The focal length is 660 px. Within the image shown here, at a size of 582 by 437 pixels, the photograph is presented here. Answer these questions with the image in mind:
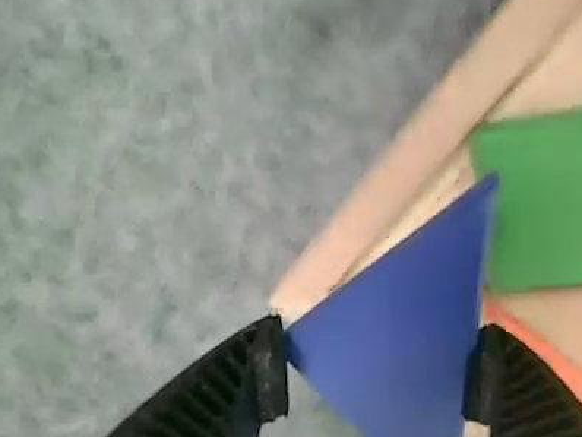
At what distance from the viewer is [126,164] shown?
0.163 meters

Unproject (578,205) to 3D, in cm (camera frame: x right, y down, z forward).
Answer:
(6.0, -0.3, 13.2)

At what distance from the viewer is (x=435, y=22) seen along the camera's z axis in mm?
133

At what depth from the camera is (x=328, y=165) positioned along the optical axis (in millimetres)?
151

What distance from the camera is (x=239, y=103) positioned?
0.492ft

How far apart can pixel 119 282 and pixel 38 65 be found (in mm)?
57

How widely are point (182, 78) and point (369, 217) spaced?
52 millimetres

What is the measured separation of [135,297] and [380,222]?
7.2cm

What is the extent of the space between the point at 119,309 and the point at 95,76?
0.203ft

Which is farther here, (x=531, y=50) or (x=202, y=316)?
(x=202, y=316)

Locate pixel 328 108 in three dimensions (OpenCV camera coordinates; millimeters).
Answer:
(8, -24, 146)

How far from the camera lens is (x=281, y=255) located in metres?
0.164

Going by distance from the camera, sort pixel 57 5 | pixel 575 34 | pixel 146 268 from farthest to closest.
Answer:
pixel 146 268 → pixel 57 5 → pixel 575 34

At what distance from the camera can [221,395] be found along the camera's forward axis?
10.6 cm

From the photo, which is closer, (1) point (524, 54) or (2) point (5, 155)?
(1) point (524, 54)

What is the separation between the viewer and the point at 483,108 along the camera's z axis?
0.430 ft

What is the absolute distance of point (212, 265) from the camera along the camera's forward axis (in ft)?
0.555

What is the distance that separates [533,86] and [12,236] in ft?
0.437

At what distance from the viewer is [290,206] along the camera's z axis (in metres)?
0.157

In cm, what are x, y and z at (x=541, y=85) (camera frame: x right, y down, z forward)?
(5.1, -2.7, 13.1)

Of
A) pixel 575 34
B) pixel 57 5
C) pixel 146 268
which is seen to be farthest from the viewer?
pixel 146 268
